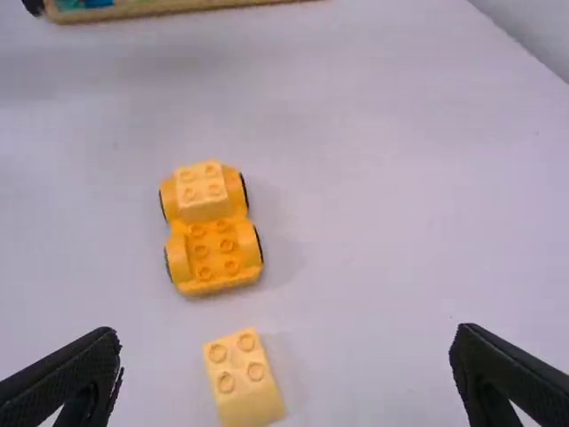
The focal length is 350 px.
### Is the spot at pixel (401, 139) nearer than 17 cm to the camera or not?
Nope.

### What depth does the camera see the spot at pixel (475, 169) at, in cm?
30.0 cm.

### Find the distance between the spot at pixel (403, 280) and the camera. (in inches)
9.4 in.

